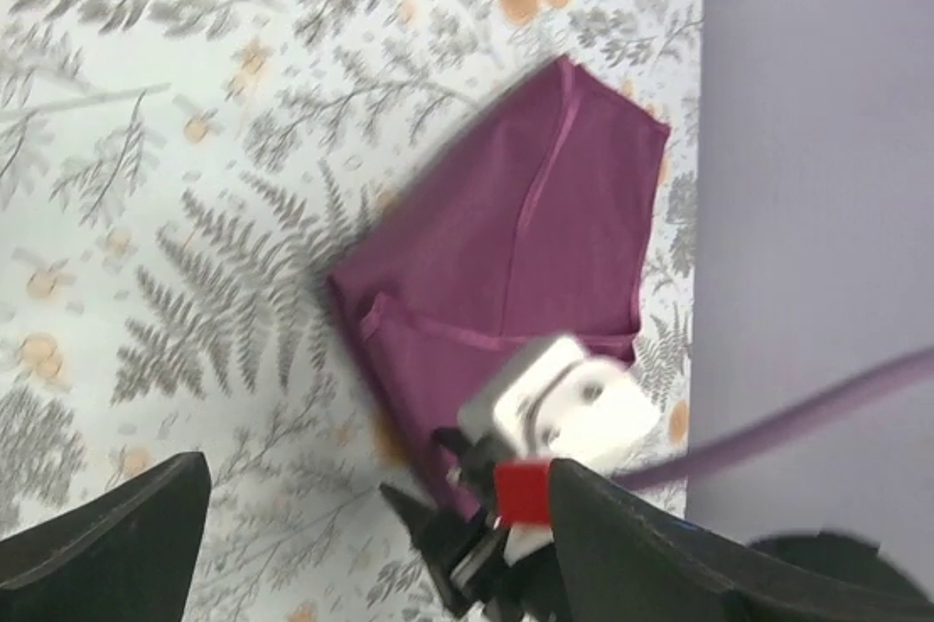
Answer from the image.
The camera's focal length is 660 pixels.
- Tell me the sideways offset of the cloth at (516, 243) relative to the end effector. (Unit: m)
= 0.083 right
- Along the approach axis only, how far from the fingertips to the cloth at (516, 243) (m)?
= 0.251
